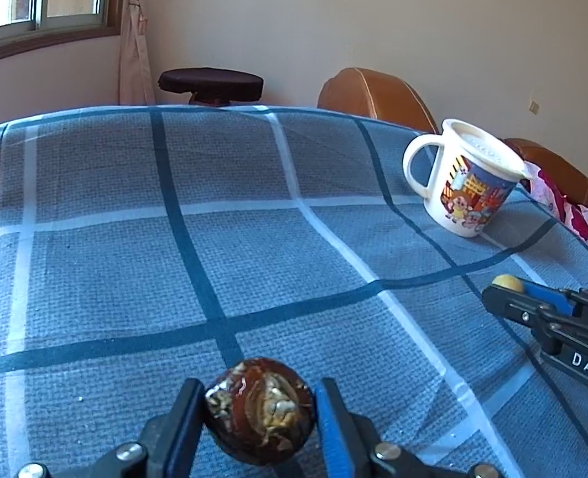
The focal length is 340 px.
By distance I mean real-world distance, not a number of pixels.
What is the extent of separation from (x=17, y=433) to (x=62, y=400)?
2.6 cm

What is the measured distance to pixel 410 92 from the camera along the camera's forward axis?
1243 millimetres

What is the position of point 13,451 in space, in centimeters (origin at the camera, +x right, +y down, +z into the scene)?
(-10.9, 7.8, 7.7)

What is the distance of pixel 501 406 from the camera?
0.509ft

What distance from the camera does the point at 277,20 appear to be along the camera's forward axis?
1.922 meters

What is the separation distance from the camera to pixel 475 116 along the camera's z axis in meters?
2.194

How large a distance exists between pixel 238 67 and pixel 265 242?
225.2cm

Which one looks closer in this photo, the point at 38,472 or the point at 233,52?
the point at 38,472

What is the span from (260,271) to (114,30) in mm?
2192

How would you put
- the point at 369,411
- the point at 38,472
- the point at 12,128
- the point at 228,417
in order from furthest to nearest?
the point at 12,128
the point at 369,411
the point at 228,417
the point at 38,472

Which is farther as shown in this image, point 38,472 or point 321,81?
point 321,81

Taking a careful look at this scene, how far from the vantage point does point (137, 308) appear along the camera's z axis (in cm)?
15.7

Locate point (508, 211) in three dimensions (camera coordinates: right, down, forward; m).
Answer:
(0.260, -0.046, 0.352)

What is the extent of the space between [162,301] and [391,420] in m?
0.131

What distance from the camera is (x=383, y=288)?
209 mm

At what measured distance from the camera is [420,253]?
10.55 inches

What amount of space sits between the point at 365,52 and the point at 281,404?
240.2 centimetres

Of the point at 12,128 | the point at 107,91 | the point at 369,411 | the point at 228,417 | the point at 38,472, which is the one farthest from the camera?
the point at 107,91

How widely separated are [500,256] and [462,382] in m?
0.205

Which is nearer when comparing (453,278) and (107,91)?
(453,278)

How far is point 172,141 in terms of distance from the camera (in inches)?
9.81

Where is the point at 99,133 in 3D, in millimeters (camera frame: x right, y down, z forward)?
(-146, -89, 223)

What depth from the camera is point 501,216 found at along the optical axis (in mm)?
351
